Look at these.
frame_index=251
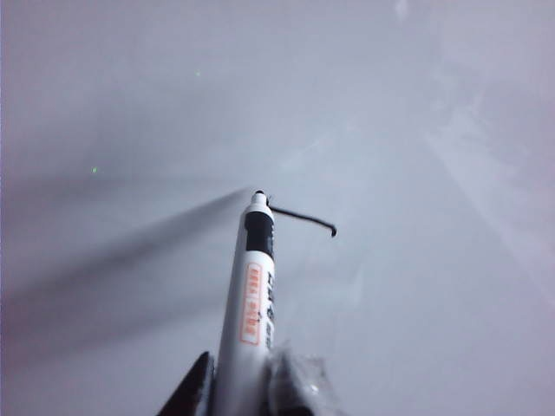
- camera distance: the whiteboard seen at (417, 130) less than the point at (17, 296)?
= yes
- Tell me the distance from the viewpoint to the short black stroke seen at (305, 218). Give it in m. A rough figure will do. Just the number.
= 0.21
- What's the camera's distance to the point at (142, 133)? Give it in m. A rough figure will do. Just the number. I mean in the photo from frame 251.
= 0.21
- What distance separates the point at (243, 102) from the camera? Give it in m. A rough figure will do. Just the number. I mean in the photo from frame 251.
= 0.20
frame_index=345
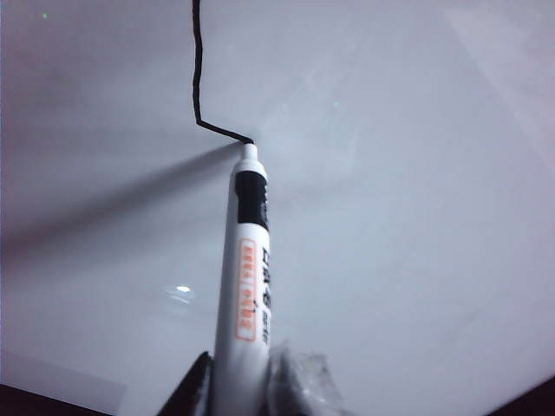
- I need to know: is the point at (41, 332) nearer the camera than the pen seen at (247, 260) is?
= no
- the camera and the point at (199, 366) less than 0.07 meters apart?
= no
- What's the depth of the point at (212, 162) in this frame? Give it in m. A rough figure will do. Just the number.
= 0.18
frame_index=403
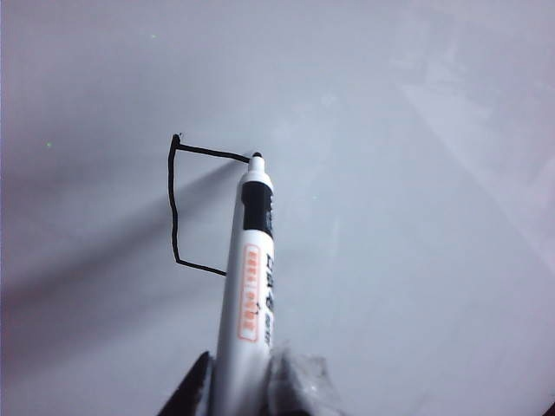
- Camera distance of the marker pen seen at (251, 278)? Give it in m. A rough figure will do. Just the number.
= 0.11
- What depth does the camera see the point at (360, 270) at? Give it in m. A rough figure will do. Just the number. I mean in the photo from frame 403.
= 0.22
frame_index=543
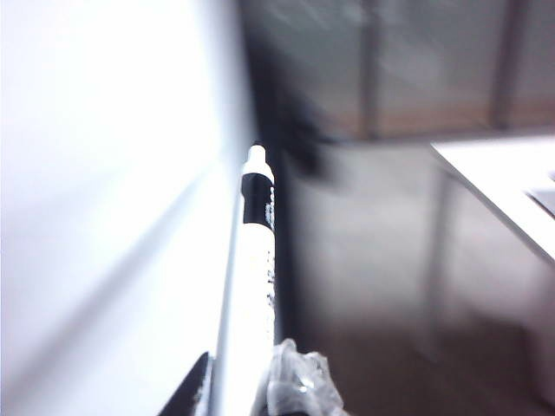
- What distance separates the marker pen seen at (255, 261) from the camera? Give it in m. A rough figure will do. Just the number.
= 0.11
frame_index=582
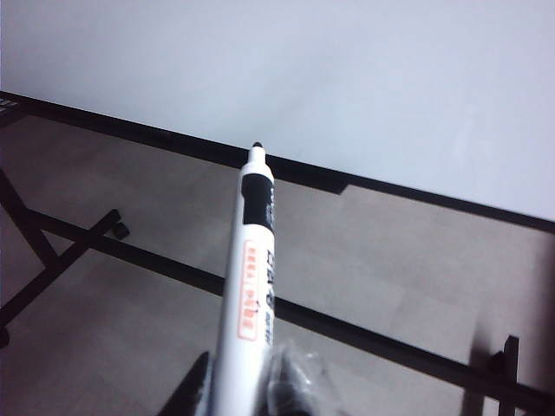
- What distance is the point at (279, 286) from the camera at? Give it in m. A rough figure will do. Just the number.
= 1.26
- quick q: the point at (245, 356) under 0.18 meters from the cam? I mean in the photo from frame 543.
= yes
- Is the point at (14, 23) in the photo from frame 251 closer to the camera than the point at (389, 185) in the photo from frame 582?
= yes
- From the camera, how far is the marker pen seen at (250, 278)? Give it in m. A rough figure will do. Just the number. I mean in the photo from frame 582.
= 0.11
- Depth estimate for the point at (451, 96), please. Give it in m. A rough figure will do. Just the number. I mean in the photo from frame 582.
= 0.36
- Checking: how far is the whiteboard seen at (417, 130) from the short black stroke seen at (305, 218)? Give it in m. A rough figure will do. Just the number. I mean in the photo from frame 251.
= 0.07
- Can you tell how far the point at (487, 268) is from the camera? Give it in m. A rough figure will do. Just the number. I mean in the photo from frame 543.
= 1.67
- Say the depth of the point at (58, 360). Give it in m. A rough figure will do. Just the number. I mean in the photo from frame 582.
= 1.13
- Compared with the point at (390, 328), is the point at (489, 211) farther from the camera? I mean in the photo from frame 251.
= no
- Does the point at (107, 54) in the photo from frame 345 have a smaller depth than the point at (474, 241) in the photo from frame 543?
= yes
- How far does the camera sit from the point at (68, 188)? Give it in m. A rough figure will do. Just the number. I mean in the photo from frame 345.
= 0.20
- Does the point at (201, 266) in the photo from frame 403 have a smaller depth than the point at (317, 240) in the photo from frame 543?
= yes
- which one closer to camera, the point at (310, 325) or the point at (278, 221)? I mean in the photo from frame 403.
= point at (278, 221)
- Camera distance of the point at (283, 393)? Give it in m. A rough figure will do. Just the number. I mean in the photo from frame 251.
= 0.08
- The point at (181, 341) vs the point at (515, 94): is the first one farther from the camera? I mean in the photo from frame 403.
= yes
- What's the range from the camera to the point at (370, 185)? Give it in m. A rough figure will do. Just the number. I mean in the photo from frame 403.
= 0.19
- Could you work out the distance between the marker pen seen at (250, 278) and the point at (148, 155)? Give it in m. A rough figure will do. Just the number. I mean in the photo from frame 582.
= 1.91
